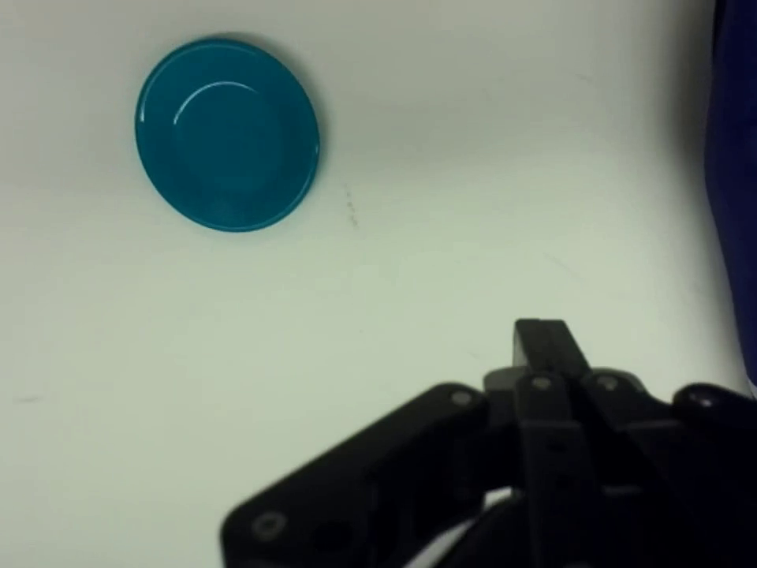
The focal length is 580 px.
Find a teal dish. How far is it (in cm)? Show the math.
Position in the image: (227, 135)
Opposite edges: (227, 39), (227, 230)
Size in the image = 230 - 39 = 191 px
Actual size ≈ 9.8 cm
Depth = focal length · actual size / size in the image = 580 · 9.8 / 191 = 29.8 cm
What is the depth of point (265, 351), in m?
0.35
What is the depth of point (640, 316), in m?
0.34
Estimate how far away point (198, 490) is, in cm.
37.2
